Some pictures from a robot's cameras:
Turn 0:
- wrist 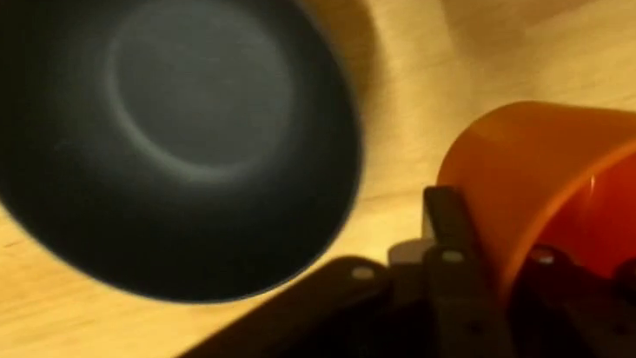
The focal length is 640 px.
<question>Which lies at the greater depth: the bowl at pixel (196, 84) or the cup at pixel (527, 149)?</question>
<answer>the bowl</answer>
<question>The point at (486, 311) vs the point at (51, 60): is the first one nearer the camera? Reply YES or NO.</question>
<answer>YES</answer>
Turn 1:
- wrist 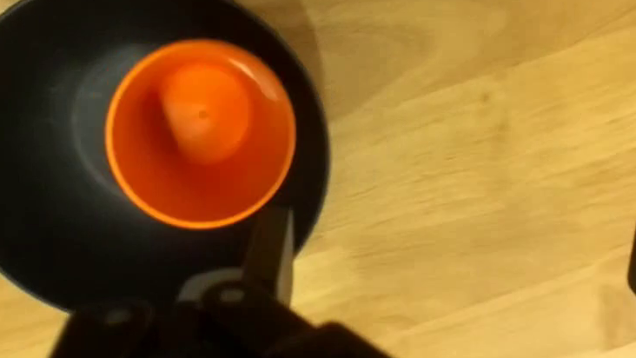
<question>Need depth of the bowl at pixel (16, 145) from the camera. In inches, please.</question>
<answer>approx. 13.2 in</answer>
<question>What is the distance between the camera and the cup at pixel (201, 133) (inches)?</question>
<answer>approx. 13.6 in</answer>
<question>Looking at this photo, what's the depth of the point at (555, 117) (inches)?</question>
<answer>approx. 15.1 in</answer>
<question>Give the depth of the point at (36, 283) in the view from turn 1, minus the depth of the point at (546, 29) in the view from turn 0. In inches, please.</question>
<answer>2.1 in</answer>
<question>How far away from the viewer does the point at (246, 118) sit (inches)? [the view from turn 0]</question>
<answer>approx. 12.8 in</answer>
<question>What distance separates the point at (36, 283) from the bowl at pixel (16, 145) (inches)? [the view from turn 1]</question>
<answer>approx. 2.8 in</answer>
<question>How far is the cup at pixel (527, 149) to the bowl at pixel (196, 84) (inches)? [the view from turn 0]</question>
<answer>approx. 8.2 in</answer>
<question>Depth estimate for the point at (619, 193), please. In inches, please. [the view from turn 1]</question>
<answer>approx. 16.0 in</answer>
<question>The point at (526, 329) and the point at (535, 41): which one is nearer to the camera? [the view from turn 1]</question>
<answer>the point at (535, 41)</answer>
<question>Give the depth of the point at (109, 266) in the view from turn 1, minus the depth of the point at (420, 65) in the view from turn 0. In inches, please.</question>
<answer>2.2 in</answer>
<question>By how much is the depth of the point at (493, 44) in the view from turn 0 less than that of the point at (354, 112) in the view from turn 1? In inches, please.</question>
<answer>3.1 in</answer>
